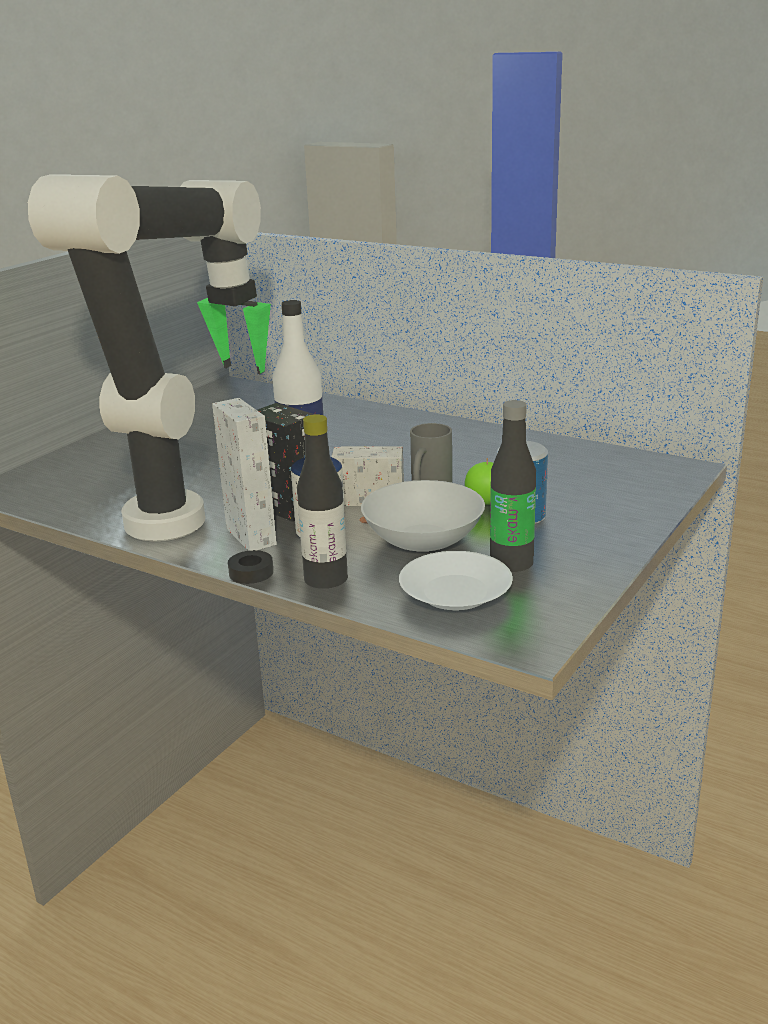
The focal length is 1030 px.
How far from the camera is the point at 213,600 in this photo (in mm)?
2363

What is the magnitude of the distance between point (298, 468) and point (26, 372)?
61.1 cm

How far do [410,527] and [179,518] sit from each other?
1.119 ft

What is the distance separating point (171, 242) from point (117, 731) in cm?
101.1

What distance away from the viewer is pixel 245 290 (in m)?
1.671

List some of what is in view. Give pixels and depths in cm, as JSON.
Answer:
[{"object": "mug", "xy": [431, 452], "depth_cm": 158.2}]

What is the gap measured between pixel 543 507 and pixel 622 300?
43.2 cm

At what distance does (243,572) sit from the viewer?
1399mm

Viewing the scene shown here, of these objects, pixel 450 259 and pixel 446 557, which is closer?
pixel 446 557

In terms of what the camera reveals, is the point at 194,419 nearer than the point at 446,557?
No

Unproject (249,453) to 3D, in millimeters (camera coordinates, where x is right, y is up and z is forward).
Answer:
(-186, 81, 1429)

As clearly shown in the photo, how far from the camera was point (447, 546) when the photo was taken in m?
1.462

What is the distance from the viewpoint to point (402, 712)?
7.862 ft

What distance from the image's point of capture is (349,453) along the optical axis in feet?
5.243

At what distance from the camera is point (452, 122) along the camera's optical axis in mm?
4959

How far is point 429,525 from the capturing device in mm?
1537

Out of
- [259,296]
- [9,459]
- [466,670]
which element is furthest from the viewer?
[259,296]

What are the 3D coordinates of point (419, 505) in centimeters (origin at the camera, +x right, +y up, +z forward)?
(5.4, 1.0, 155.9)
